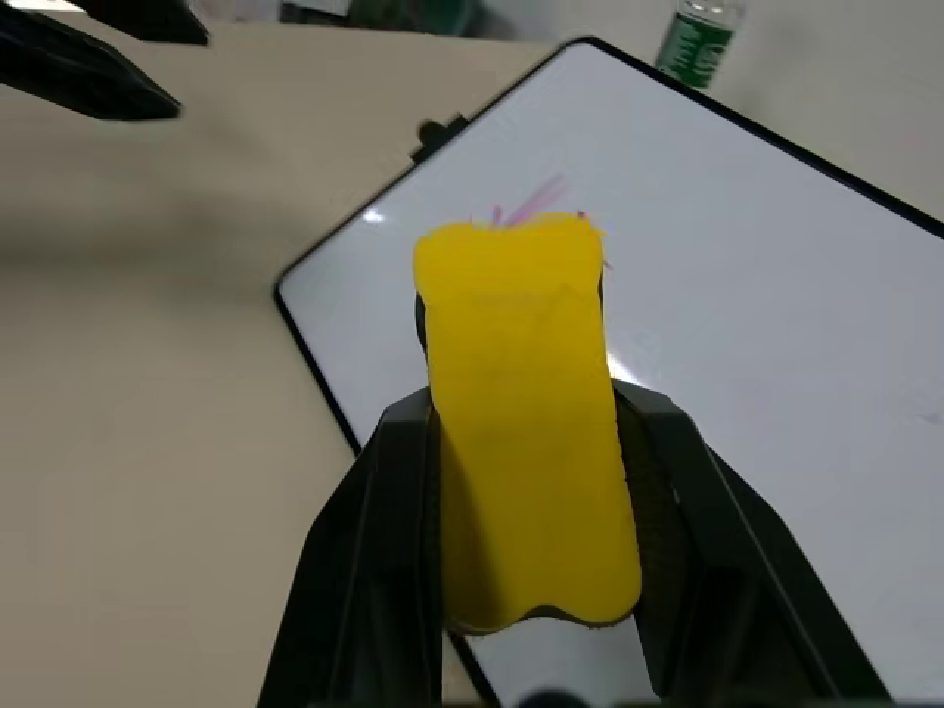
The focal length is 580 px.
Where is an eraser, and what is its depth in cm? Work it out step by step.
Location: (528, 421)
Endpoints: (509, 227), (544, 607)
Span in pixels = √((544 - 509)² + (607 - 227)²) = 382 px
Actual span ≈ 5.9 cm
Distance from the camera = focal length × actual span / span in pixels = 580 × 5.9 / 382 = 9.0 cm
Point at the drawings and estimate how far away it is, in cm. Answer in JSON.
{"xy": [534, 205], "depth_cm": 24.7}
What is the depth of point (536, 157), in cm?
26.0
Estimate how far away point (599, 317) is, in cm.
9.2
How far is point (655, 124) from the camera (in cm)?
24.6
